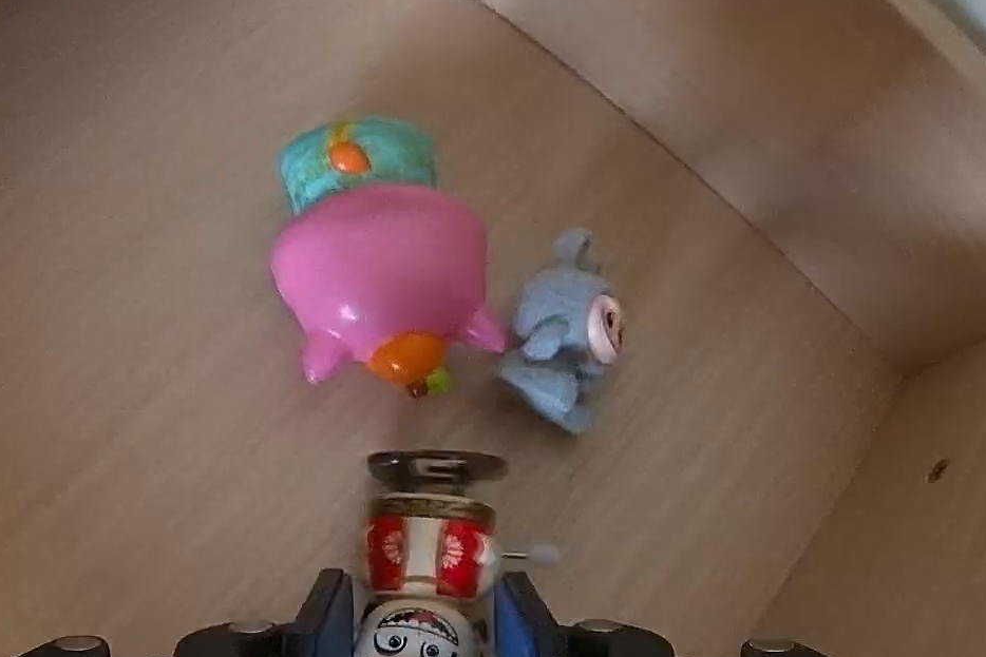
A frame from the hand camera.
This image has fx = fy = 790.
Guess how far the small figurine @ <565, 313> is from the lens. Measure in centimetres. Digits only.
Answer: 18.0
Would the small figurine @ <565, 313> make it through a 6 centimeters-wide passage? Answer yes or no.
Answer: yes
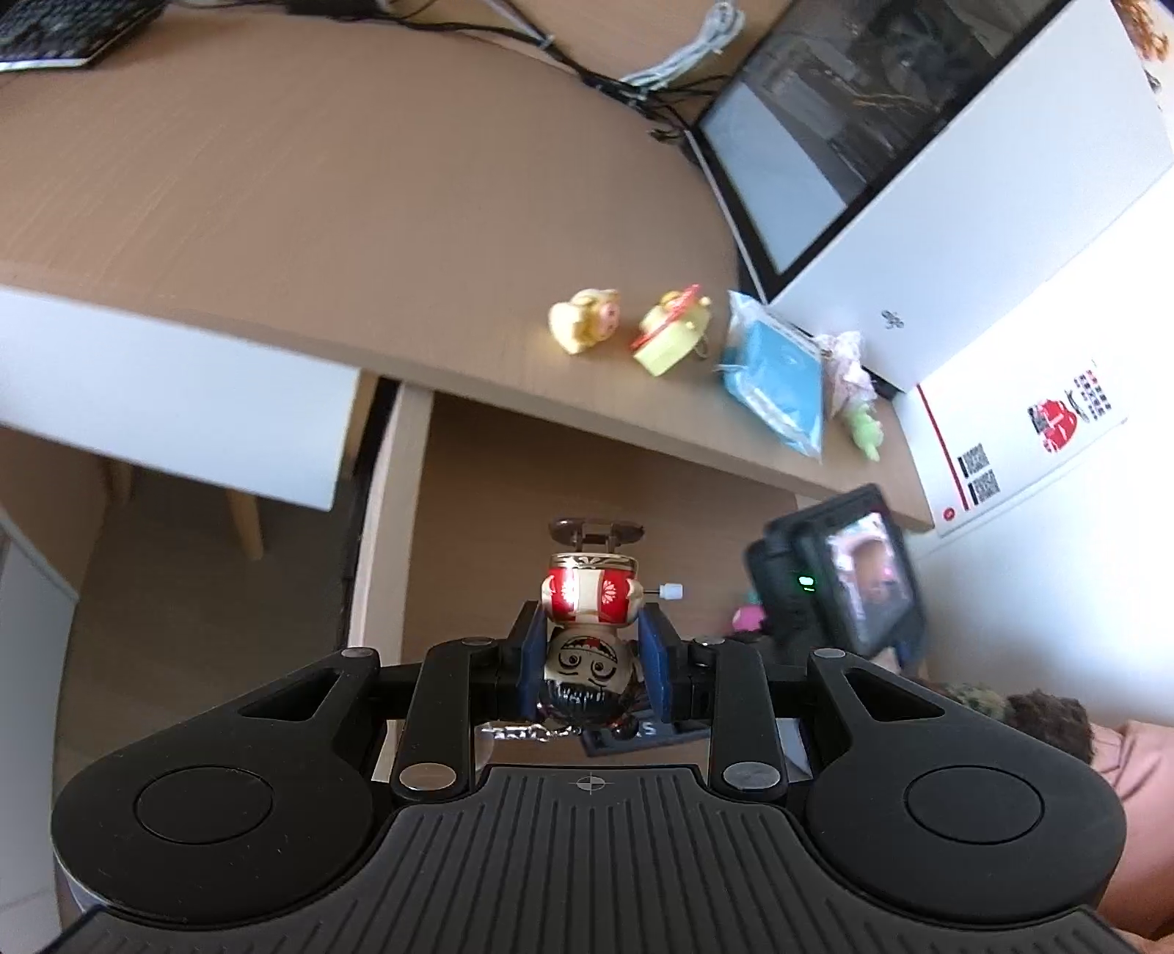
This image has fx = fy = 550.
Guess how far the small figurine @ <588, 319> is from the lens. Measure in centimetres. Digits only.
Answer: 27.8
